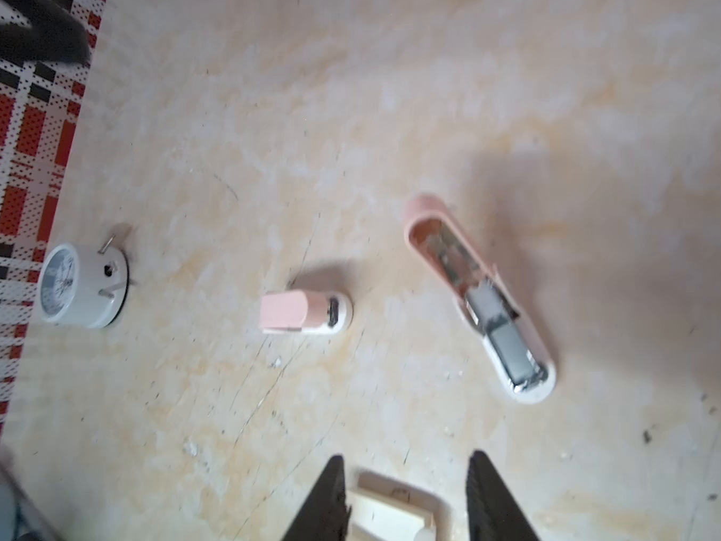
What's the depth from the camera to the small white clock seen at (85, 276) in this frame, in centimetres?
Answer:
36.1 cm
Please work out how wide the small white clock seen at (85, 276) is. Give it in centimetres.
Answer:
9.2 cm
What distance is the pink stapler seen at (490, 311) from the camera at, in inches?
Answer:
7.3 in
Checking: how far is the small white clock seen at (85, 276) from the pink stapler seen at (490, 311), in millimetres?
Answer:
407 mm
